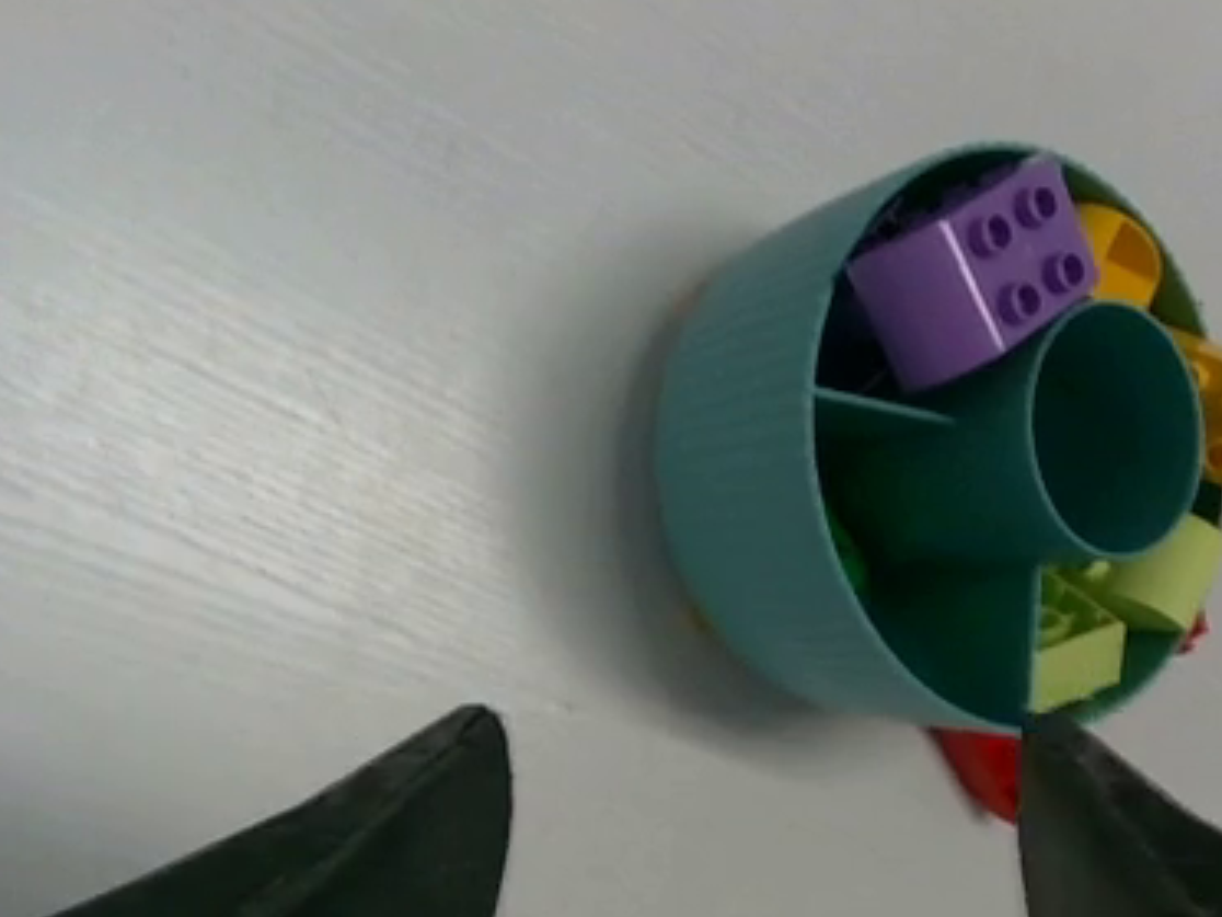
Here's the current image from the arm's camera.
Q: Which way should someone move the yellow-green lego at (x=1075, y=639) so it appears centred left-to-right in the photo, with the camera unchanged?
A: left
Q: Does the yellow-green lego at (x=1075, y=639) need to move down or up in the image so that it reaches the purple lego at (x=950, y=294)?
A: up
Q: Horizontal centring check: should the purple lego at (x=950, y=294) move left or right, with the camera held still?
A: left
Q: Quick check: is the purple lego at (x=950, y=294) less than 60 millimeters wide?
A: yep
